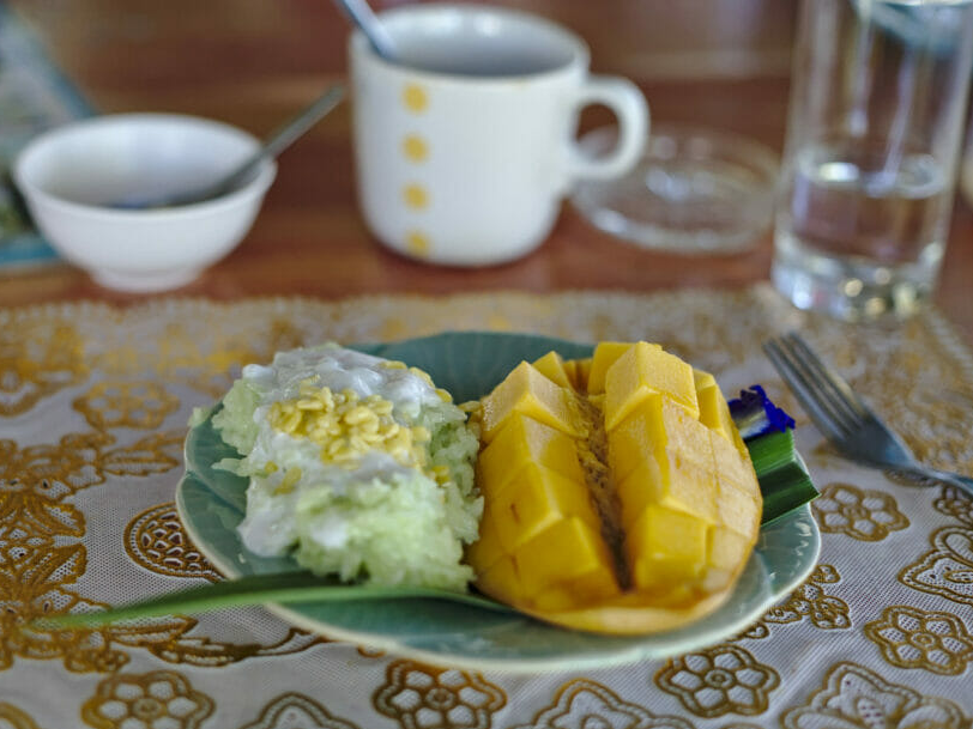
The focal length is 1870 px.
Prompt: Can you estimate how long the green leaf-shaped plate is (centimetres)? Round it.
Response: around 19 centimeters

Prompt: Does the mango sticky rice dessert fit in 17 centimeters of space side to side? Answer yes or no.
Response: yes

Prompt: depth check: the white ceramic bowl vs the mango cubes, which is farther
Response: the white ceramic bowl

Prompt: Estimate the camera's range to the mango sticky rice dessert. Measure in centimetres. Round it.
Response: around 58 centimeters

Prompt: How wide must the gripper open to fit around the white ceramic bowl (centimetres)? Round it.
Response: around 11 centimeters

